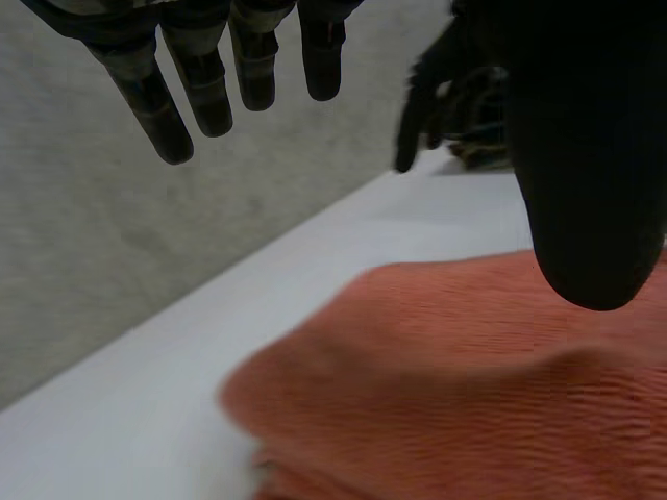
### Depth estimate for the spot at [277, 29], please. Round it. Tell me briefly.
Roughly 28 inches from the viewpoint.

### If I drew a straight line from the spot at [293, 265] to the spot at [31, 158], how long would it be? Round it. Tell me briefly.
That's roughly 14 inches.

### For this image, determine the depth of the spot at [105, 279]. Round it. Tell me briefly.
It's roughly 22 inches from the lens.

### From the camera's point of view, is the spot at [263, 274] or the spot at [142, 480] farther away? Tell me briefly.
I'd go with the spot at [263, 274].

### what is distance of the spot at [31, 158] to the camera
Round it. Tell me briefly.
The depth is 20 inches.

